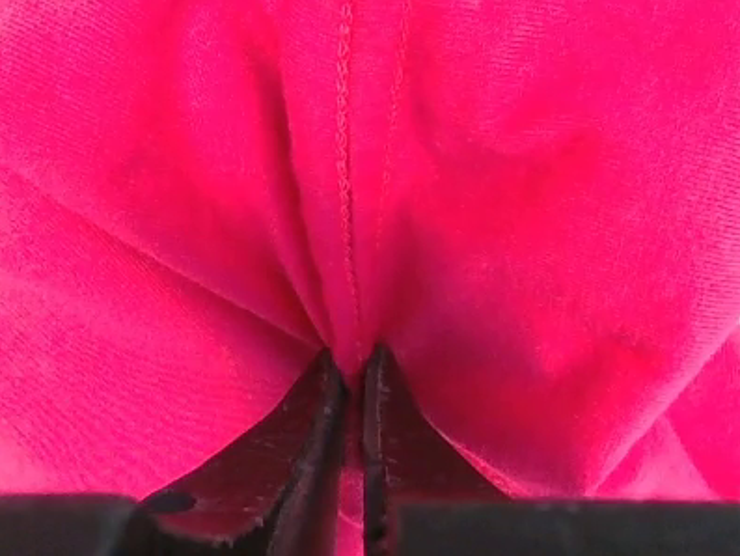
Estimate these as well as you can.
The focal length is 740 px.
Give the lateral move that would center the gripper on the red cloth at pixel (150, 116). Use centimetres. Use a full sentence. The TCP must translate sideways to align with the red cloth, by 3.1 centimeters to the left.
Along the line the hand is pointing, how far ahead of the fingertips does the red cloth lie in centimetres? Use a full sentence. The axial distance from the jaws to the red cloth is 1.1 centimeters.
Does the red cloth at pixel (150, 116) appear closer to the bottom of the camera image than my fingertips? No.
